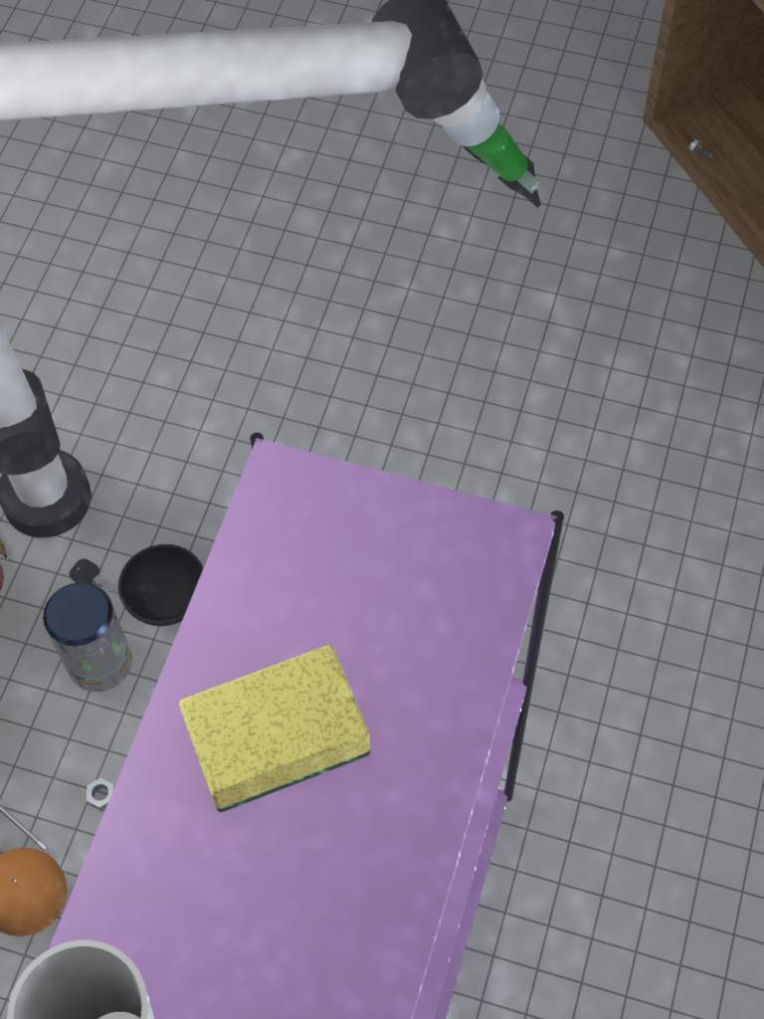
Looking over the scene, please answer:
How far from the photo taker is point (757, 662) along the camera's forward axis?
154.3 centimetres

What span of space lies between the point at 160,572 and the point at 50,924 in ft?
1.23

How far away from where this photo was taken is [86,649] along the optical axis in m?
1.45

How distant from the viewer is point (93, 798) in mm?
1473

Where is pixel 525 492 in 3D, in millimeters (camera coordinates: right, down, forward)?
(153, -19, 1641)

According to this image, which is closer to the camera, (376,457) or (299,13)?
(376,457)

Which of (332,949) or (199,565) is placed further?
(199,565)

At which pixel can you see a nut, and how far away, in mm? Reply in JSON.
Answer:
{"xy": [95, 788], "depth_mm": 1483}

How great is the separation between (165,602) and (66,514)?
0.14m

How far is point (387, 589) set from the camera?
3.147 feet

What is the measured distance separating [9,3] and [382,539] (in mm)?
1323

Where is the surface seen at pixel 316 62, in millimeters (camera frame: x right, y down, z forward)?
(-51, -353, 1213)

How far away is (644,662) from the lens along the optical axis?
1545 mm

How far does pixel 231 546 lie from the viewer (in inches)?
38.40

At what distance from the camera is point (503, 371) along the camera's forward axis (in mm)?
1716

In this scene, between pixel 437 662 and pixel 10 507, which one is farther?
pixel 10 507

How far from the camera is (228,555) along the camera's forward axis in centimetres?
97.2

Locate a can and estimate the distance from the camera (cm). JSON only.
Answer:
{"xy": [88, 636], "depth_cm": 143.6}

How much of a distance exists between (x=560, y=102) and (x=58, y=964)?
1.41 meters
